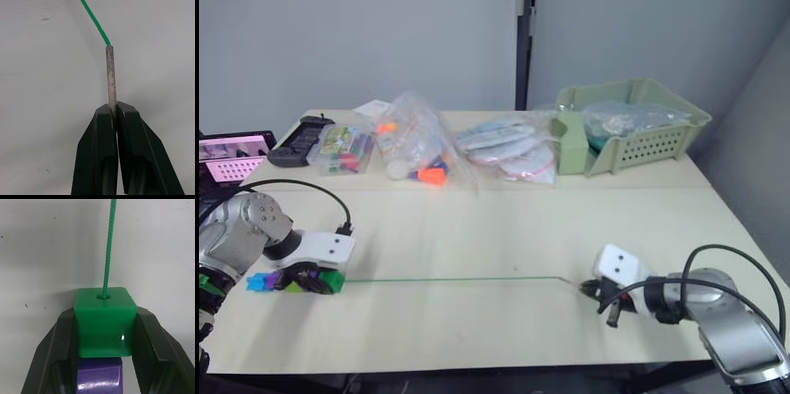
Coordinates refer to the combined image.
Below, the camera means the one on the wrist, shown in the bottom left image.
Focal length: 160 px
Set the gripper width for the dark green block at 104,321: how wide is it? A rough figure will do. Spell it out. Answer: Three centimetres.
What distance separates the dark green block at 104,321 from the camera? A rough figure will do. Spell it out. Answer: Eight centimetres.
